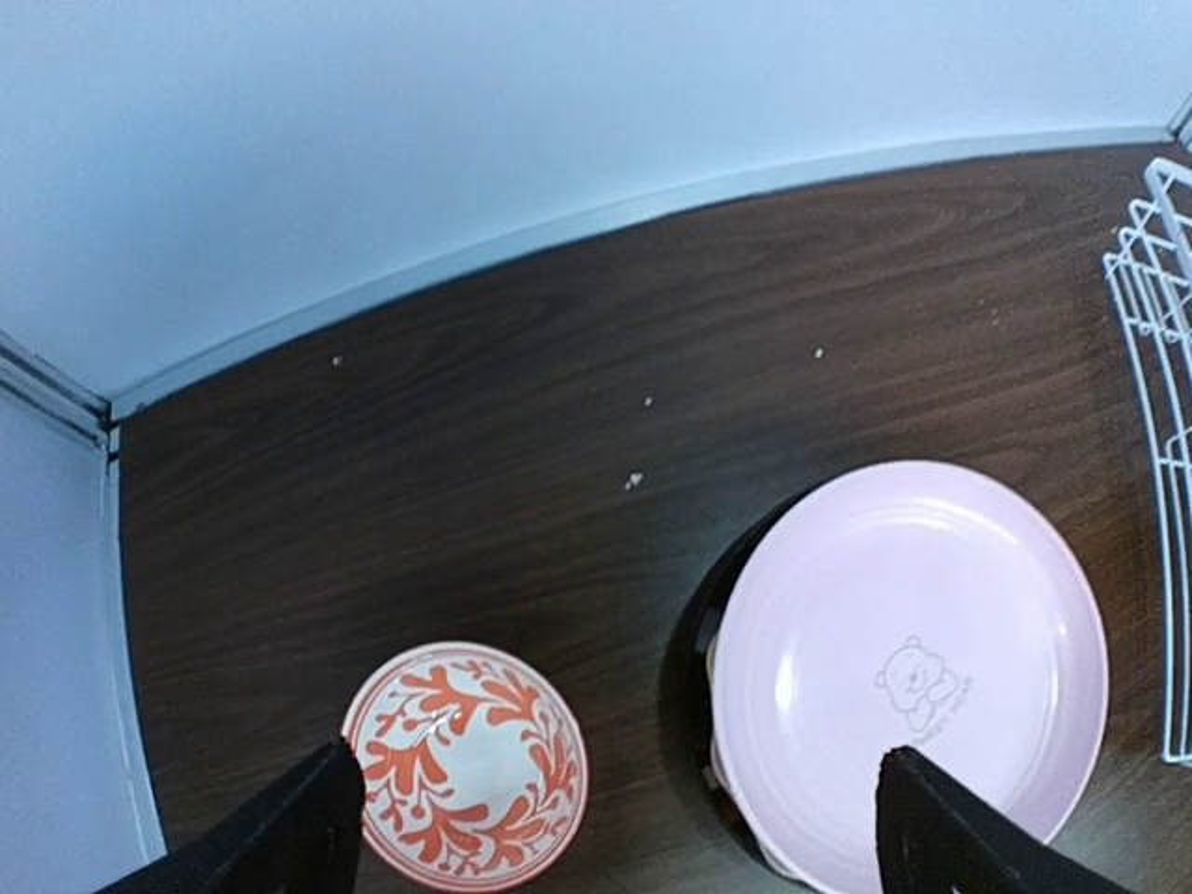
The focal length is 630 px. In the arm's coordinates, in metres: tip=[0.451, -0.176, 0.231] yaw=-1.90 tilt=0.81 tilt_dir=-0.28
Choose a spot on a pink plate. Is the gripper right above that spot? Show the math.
Pink plate: pixel (913, 606)
Spot straight below the gripper: (640, 732)
Offset right in the picture ≈ 0.127 m
Offset up in the picture ≈ 0.052 m
Picture right, in the arm's axes = (cos(yaw), sin(yaw)) = (cos(-1.90), sin(-1.90)) = (-0.323, -0.946)
Picture up, in the arm's axes = (-sin(yaw), cos(yaw)) = (0.946, -0.323)
Move = offset right × picture right + offset up × picture up = 0.127 × (-0.323, -0.946) + 0.052 × (0.946, -0.323) = (0.008, -0.137) m
Target = tip + move = (0.451, -0.176) + (0.008, -0.137) = (0.459, -0.313) m
Distance to move = √(0.008² + (-0.137)²) = 0.137 m
Lined up (within 0.02 m)? 0.137 ≥ 0.02, so no
